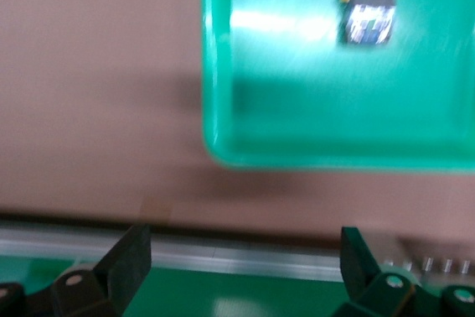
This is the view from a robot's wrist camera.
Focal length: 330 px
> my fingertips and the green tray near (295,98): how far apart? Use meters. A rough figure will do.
0.15 meters
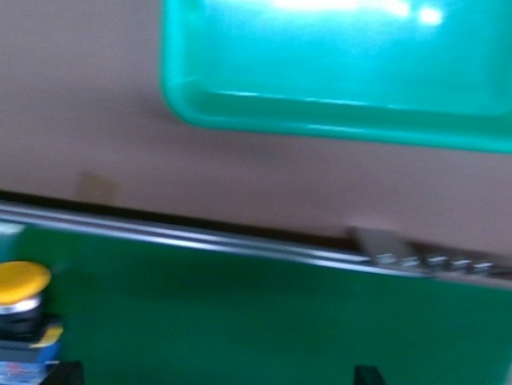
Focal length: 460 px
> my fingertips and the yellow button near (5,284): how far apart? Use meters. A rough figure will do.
0.17 meters
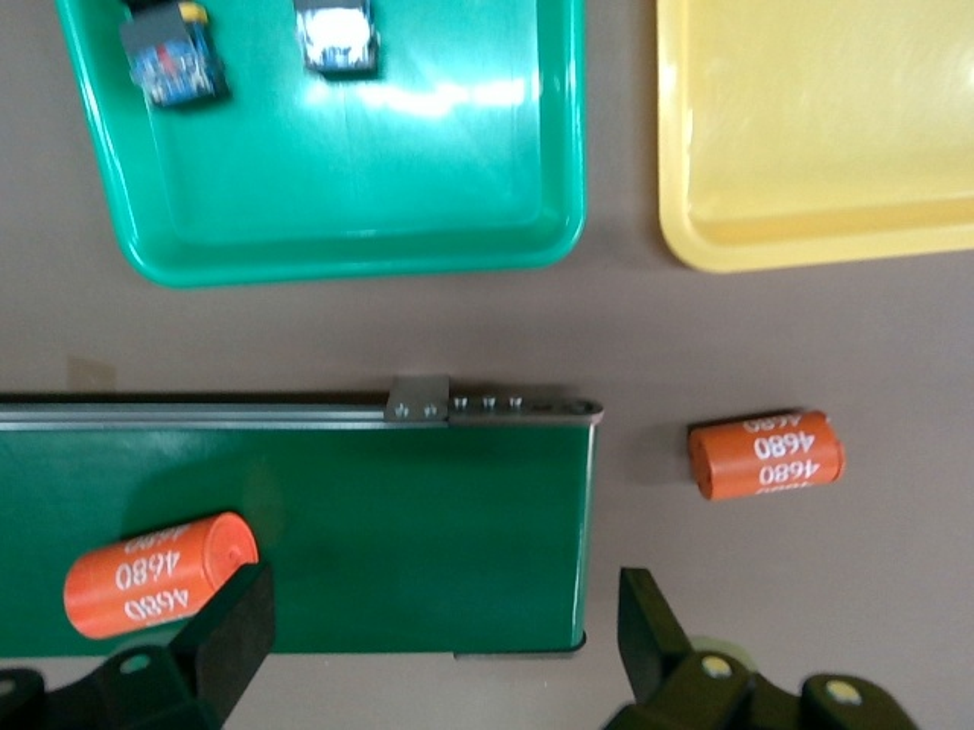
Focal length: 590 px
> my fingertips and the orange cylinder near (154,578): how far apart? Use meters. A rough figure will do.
0.22 meters
